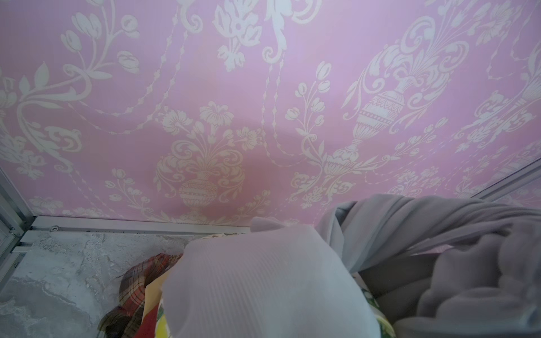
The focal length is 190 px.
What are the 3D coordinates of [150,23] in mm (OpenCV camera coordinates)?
(-133, -151, 214)

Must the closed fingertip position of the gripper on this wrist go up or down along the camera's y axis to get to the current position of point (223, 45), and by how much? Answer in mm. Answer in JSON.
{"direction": "up", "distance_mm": 193}

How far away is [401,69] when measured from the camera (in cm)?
29.6

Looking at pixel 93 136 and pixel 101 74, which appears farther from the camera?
pixel 93 136

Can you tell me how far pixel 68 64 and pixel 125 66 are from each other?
0.06 m

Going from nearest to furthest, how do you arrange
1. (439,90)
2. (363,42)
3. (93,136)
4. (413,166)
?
(363,42)
(93,136)
(439,90)
(413,166)

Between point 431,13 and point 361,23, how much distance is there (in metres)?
0.10

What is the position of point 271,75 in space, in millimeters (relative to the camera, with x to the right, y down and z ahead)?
(5, -122, 273)

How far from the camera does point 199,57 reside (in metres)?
0.24

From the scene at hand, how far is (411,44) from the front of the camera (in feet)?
0.89

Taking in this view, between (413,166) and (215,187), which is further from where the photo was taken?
(413,166)

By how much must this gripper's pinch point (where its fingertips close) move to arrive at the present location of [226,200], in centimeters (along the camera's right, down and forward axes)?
(-10.1, 2.8, 36.3)

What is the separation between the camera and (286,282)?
0.10 meters

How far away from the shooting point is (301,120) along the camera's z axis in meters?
0.33

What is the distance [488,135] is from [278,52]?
528mm

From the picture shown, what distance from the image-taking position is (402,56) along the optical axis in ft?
0.92

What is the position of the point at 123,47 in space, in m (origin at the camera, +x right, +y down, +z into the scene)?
(-0.173, -0.132, 0.226)

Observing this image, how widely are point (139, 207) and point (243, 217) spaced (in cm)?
24.5

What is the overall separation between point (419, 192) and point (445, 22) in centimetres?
46.3

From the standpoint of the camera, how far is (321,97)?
0.31m

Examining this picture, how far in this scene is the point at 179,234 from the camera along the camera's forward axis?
1.546 ft

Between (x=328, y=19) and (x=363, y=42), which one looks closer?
(x=328, y=19)

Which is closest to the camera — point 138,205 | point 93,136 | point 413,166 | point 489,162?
point 93,136

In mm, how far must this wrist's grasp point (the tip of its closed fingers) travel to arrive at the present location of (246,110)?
253

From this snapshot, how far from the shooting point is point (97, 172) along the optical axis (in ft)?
1.13

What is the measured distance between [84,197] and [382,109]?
599 millimetres

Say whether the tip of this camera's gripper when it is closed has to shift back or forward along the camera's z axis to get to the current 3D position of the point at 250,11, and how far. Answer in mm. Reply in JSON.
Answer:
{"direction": "forward", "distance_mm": 127}
